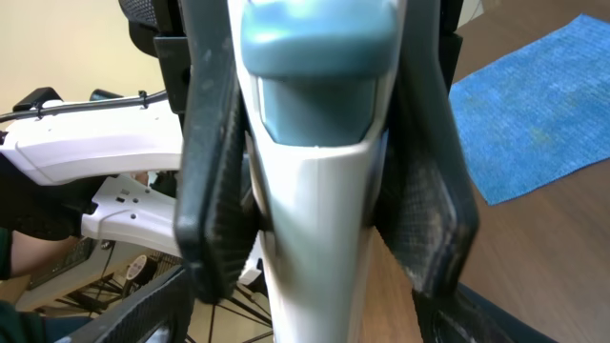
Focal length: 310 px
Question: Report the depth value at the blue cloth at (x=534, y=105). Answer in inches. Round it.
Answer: 19 in

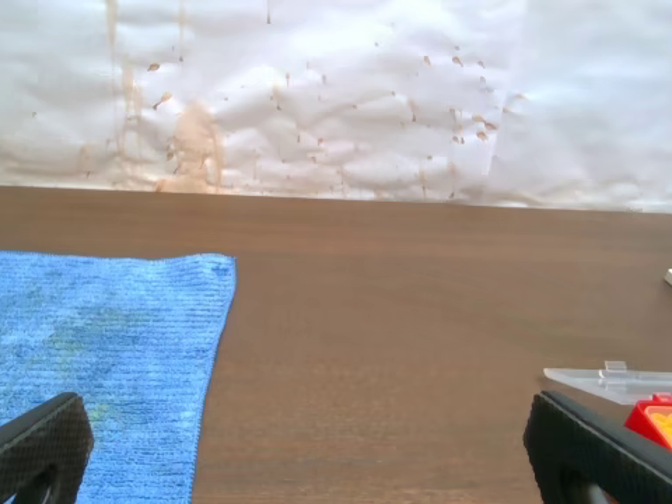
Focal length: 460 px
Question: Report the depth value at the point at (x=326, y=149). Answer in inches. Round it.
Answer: 23 in

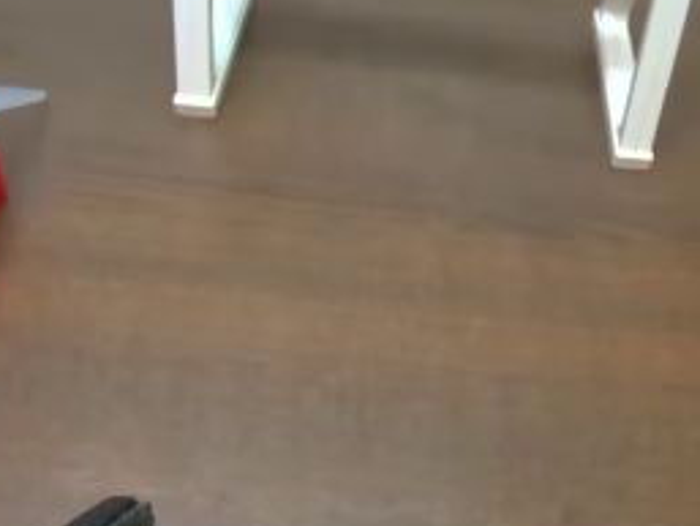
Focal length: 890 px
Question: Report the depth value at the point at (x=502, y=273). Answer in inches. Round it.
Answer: 20 in

